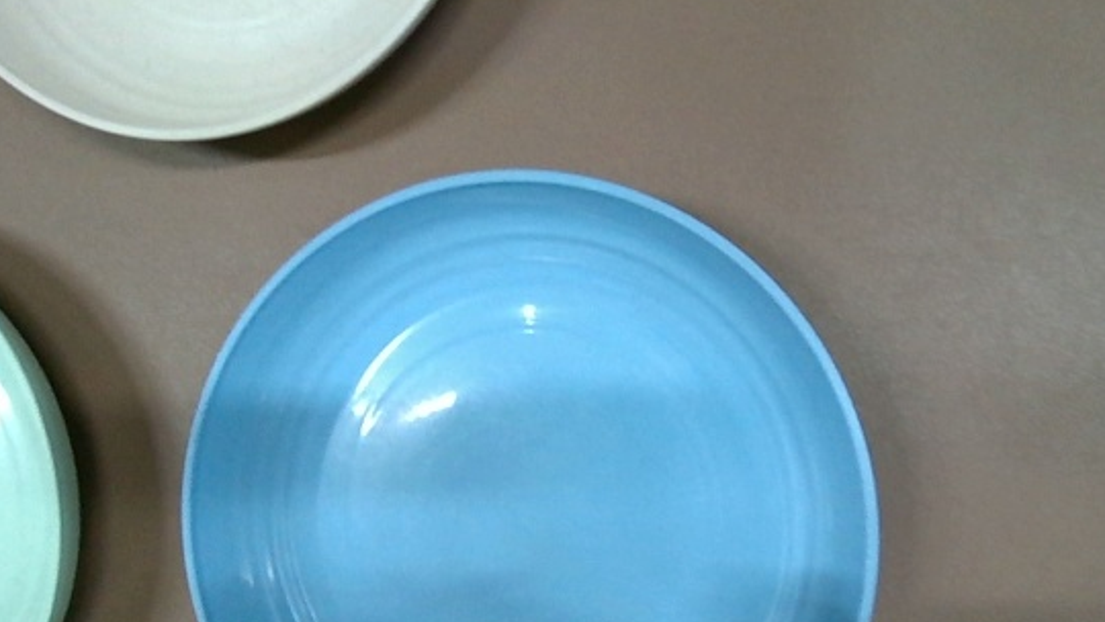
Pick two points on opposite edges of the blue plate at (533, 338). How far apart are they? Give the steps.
Real span ≈ 19.9 cm
Opposite edges: (185, 478), (874, 481)
Span in pixels = √((874 - 185)² + (481 - 478)²) = 689 px
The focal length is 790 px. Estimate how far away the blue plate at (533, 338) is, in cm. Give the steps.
Distance from the camera = focal length · real span / span in pixels = 790 · 19.9 / 689 = 22.8 cm
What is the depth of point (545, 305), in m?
0.237
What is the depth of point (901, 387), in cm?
22.9
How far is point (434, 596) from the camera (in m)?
0.250
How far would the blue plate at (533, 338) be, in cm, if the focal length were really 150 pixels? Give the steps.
Distance from the camera = focal length · real span / span in pixels = 150 · 19.9 / 689 = 4.3 cm
